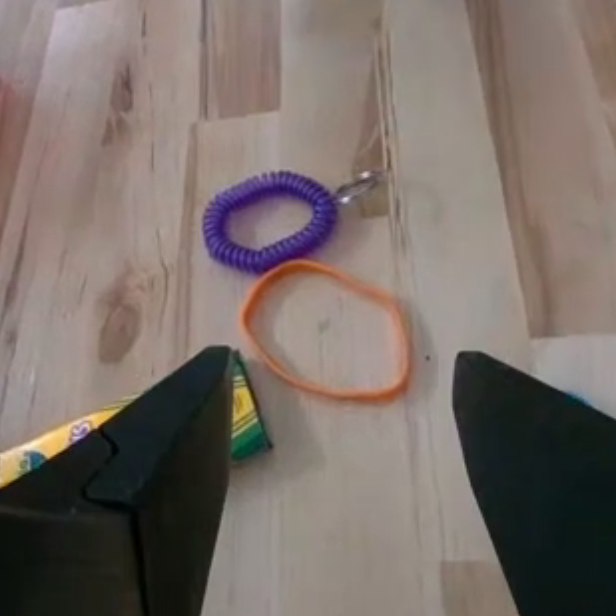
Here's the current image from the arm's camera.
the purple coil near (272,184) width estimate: 5 centimeters
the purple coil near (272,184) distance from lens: 27 centimeters
